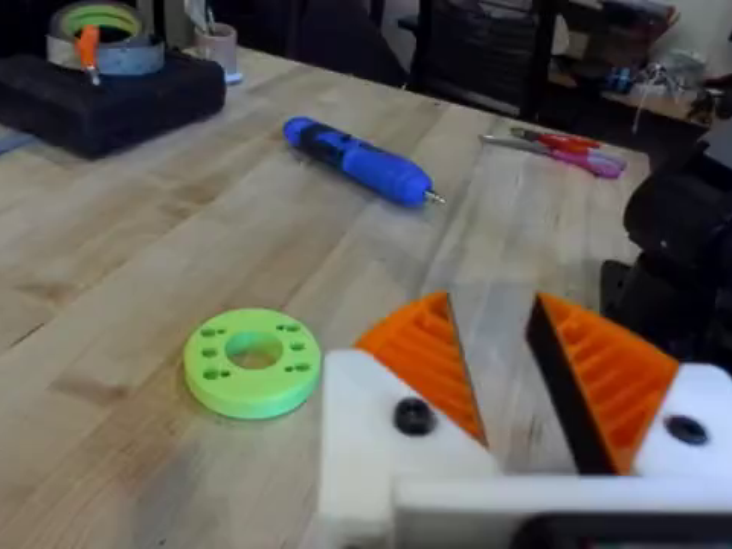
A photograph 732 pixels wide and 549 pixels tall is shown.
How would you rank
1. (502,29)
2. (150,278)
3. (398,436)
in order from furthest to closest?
1. (502,29)
2. (150,278)
3. (398,436)

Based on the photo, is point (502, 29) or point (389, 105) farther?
point (502, 29)

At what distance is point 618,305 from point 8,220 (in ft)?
1.706

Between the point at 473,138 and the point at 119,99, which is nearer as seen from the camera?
the point at 119,99

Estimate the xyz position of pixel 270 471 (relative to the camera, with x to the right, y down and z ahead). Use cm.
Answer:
(-5.4, 11.3, 31.5)

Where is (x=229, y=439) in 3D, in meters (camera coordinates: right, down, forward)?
(-0.081, 0.099, 0.329)

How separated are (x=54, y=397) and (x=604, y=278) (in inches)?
18.40

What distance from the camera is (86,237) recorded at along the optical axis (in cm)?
46.9

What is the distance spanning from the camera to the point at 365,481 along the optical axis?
9.8 cm

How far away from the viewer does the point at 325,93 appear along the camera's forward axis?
0.873 m

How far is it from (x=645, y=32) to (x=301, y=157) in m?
1.678

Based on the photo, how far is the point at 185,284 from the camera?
0.440 metres

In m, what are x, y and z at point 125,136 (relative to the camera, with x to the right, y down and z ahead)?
(-0.260, -0.150, 0.599)

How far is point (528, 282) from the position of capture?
52.1cm

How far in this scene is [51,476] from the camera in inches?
11.50

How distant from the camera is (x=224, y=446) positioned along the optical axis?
32.5 cm

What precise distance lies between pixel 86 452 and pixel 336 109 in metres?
0.630

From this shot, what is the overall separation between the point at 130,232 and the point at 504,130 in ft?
1.940

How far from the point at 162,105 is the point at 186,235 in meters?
0.220

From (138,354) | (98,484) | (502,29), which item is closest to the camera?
(98,484)

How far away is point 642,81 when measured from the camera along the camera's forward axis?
6.064ft

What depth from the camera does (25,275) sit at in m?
0.417

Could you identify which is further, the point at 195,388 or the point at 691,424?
the point at 195,388
